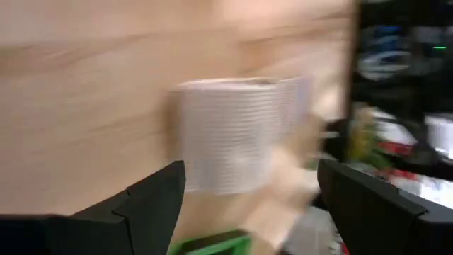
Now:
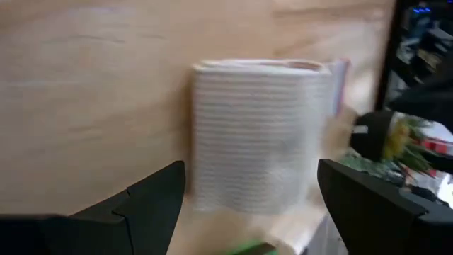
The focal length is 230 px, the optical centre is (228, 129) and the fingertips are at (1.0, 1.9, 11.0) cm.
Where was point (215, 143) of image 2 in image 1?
[195, 141]
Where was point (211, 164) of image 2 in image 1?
[192, 157]
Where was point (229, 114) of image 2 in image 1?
[206, 119]
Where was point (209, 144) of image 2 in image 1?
[191, 142]
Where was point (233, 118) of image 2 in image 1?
[209, 122]
